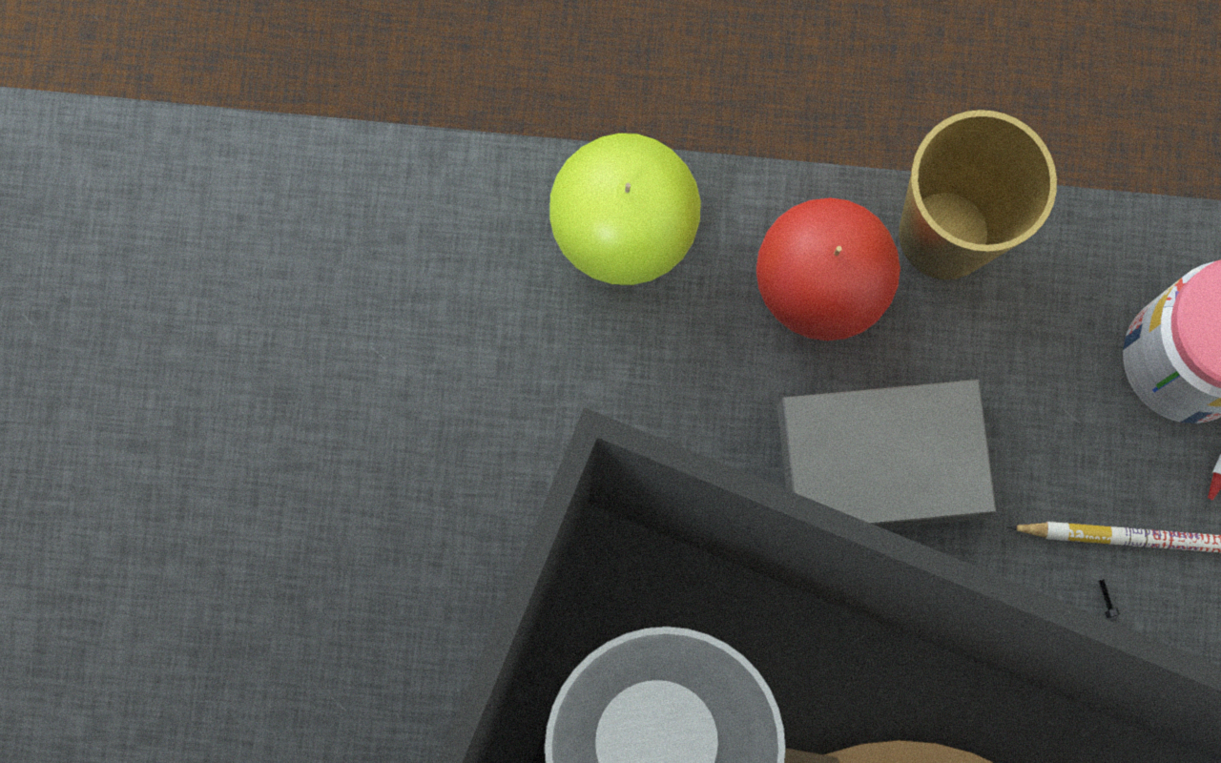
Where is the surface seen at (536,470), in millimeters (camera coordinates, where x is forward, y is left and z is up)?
(1104, 38, -46)

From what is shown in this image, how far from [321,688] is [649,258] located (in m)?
0.270

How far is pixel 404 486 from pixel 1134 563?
14.74 inches

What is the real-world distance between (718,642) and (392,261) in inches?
11.18

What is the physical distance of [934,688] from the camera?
108.6cm

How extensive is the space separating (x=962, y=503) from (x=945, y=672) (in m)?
0.087

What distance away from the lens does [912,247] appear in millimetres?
1097

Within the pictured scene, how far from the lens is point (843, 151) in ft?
6.885

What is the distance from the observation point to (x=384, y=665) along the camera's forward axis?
1.084 metres

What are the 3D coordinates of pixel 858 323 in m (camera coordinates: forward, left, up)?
(1.075, -0.124, 0.029)

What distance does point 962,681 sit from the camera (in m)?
1.087

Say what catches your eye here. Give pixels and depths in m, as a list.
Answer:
- bolt (1107, 601): 1.095 m
- cup (975, 193): 1.121 m

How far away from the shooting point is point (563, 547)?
100.4 cm

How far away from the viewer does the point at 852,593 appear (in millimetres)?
1029

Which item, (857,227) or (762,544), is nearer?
(762,544)

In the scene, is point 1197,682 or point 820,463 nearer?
point 1197,682

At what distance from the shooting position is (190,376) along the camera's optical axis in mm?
1108

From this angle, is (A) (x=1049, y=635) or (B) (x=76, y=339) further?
(B) (x=76, y=339)
